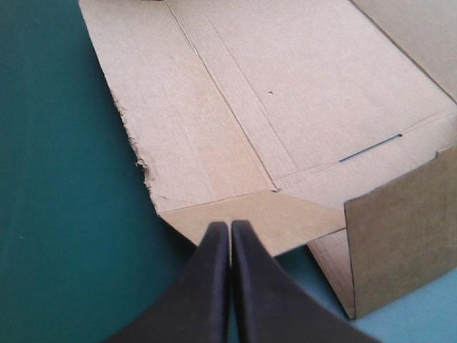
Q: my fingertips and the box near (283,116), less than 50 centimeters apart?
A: yes
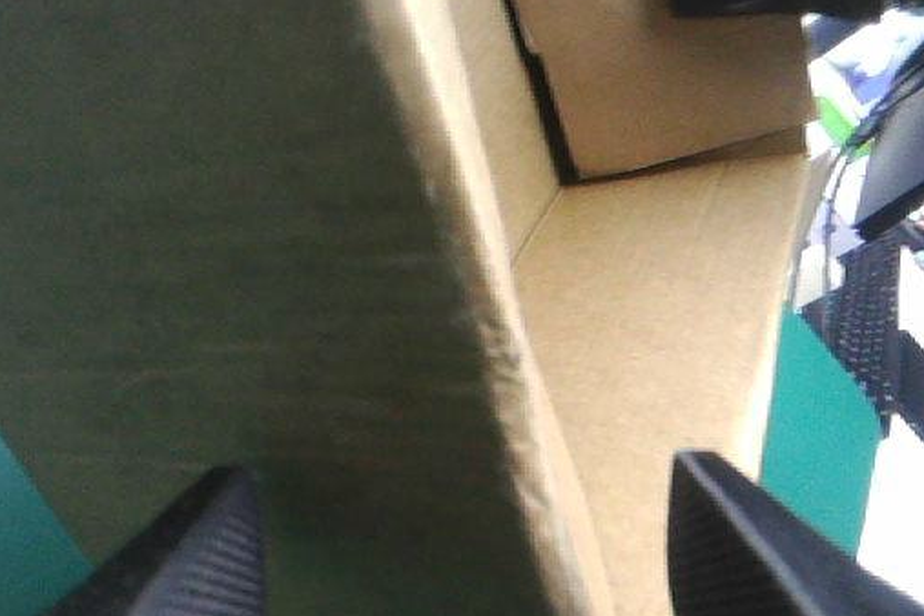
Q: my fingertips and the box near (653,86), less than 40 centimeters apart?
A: yes
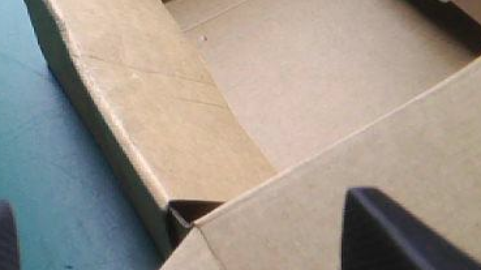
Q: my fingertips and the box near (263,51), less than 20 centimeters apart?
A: no
